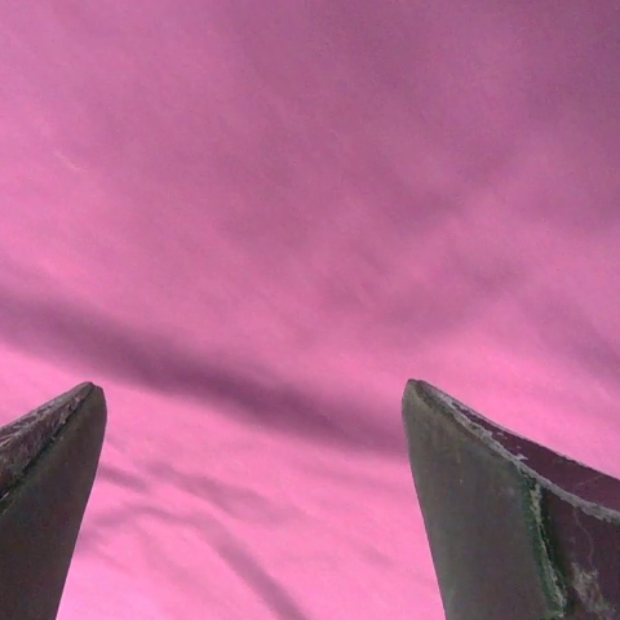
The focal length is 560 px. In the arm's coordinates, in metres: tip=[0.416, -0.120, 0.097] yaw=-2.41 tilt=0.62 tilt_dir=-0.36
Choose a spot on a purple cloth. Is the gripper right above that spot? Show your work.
Purple cloth: at (246, 209)
Going straight down, the gripper lands at: (316, 309)
Offset right in the image ≈ -0.027 m
Offset up in the image ≈ 0.037 m
Image right, in the arm's axes = (cos(yaw), sin(yaw)) = (cos(-2.41), sin(-2.41)) = (-0.744, -0.668)
Image up, in the arm's axes = (-sin(yaw), cos(yaw)) = (0.668, -0.744)
Move = offset right · image right + offset up · image up = -0.027 · (-0.744, -0.668) + 0.037 · (0.668, -0.744) = (0.045, -0.009) m
Target = tip + move = (0.416, -0.120) + (0.045, -0.009) = (0.461, -0.129) m
Distance to move = √(0.045² + (-0.009)²) = 0.046 m
Lined up (within 0.02 m)? 0.046 ≥ 0.02, so no
